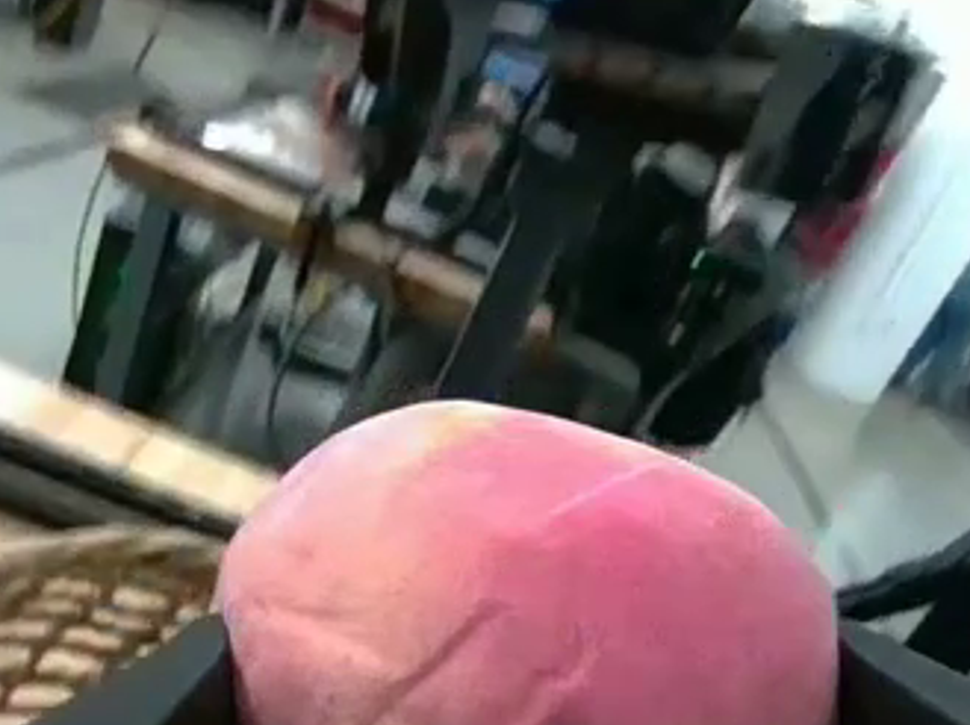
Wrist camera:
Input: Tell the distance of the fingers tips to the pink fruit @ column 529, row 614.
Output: Around 2.4cm to the pink fruit @ column 529, row 614.
